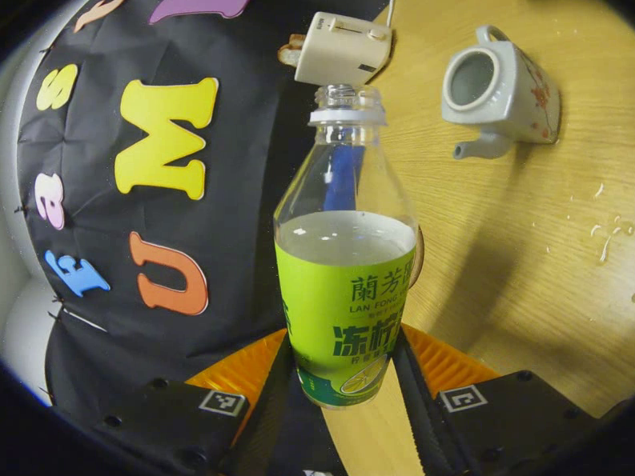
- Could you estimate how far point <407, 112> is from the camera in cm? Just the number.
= 28.6
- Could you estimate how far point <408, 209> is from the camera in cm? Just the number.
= 9.2
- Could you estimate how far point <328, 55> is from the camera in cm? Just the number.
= 31.0
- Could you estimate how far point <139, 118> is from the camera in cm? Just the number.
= 45.7
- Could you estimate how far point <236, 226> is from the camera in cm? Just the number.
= 61.3
